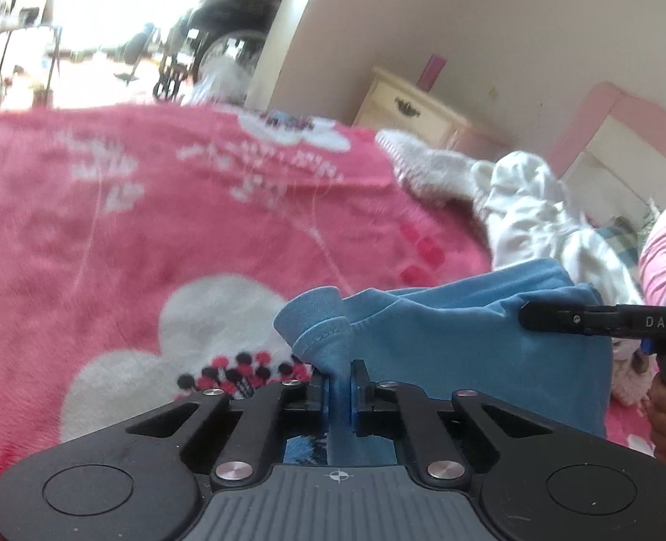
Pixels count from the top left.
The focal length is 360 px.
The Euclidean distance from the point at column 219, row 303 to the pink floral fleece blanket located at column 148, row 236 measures 9 cm.
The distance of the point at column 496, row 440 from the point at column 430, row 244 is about 39 cm.
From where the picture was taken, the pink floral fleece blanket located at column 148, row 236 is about 26 cm away.
